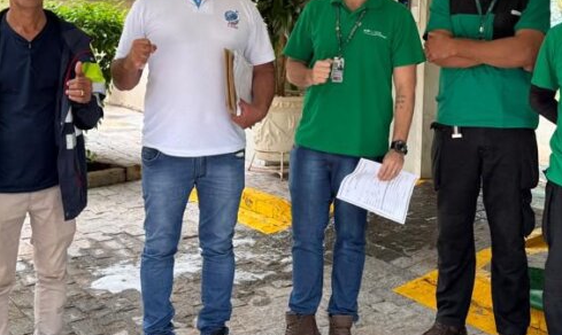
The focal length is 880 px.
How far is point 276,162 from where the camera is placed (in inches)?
330

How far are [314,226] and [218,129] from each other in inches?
26.4

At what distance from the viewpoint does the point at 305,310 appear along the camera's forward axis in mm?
4219

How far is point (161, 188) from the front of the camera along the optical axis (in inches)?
150

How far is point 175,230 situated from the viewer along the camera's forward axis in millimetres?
3882

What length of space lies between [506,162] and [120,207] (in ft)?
14.4

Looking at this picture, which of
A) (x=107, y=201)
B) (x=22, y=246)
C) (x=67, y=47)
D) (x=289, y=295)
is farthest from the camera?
(x=107, y=201)

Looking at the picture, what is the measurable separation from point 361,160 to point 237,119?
588 mm

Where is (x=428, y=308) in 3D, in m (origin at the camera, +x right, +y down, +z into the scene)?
(0.83, 0.79, 4.93)

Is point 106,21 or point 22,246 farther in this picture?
point 106,21

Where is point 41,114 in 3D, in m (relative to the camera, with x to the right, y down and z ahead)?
(-0.96, -0.22, 3.58)

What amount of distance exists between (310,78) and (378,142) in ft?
1.42

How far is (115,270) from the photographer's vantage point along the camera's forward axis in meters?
5.66

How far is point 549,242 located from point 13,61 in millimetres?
2304

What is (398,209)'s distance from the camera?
12.8 feet

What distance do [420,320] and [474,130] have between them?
4.24 ft

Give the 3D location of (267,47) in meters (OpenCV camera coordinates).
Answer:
(-0.06, -0.56, 4.09)

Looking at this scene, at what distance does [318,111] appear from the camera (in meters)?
4.01

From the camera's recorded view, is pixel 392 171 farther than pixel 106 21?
No

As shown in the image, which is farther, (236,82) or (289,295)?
(289,295)

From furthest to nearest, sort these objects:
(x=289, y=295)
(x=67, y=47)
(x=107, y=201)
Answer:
1. (x=107, y=201)
2. (x=289, y=295)
3. (x=67, y=47)

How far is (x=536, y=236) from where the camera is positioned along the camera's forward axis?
605 centimetres

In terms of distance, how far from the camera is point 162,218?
12.6 feet
